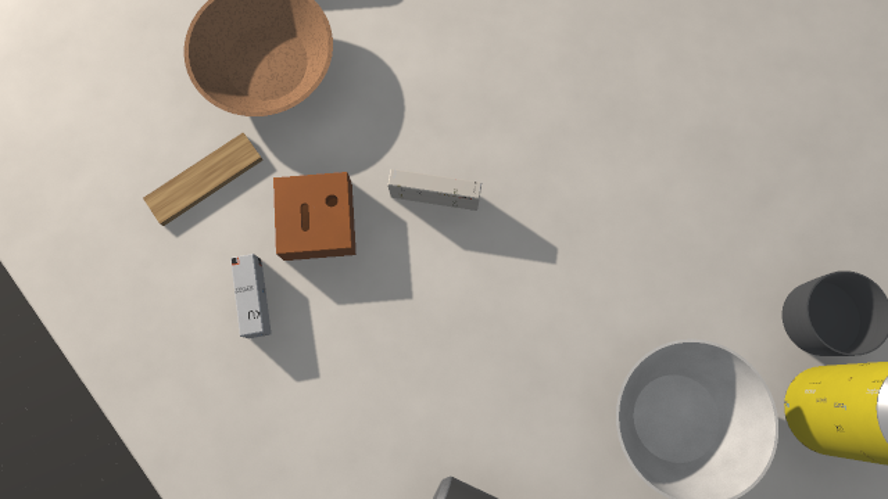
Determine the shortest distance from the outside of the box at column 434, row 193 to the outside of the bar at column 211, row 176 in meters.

0.109

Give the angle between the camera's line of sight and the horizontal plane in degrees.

78

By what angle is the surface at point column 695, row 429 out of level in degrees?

0

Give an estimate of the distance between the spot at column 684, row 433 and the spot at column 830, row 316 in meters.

0.149

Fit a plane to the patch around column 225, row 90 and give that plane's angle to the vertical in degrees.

43

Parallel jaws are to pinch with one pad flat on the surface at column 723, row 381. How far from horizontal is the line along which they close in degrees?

30

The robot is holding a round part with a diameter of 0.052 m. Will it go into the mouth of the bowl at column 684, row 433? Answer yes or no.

Yes.

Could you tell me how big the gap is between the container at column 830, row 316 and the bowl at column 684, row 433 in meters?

0.056

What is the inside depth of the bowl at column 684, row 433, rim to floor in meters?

0.042

